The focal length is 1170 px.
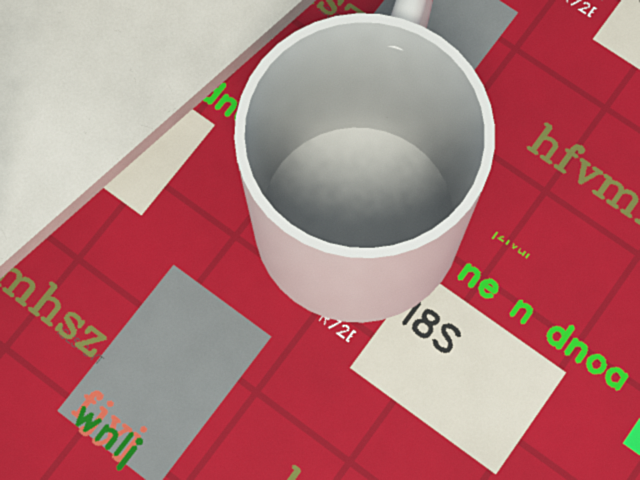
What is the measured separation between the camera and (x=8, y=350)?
434 millimetres

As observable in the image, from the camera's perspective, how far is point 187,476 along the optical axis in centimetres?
42.1

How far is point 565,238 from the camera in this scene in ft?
1.455

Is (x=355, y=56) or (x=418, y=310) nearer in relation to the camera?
(x=355, y=56)

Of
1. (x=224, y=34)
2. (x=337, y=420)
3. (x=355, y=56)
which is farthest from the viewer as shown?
(x=224, y=34)

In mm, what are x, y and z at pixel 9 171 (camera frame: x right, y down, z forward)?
(-117, -26, 442)

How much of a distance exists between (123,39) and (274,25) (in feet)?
0.193

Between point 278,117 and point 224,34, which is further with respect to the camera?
point 224,34

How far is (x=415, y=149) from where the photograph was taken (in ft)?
1.474

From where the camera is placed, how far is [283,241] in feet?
1.179

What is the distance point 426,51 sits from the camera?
1.214 ft

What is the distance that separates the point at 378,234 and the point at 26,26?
6.29 inches

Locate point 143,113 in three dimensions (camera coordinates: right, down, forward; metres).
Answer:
(-0.067, -0.048, 0.448)

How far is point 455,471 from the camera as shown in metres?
0.421

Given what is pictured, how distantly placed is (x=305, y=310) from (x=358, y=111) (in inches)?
3.01

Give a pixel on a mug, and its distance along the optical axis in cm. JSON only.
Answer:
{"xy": [363, 160], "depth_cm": 44.8}

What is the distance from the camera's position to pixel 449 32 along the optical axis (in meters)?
0.466

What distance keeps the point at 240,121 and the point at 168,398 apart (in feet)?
0.404
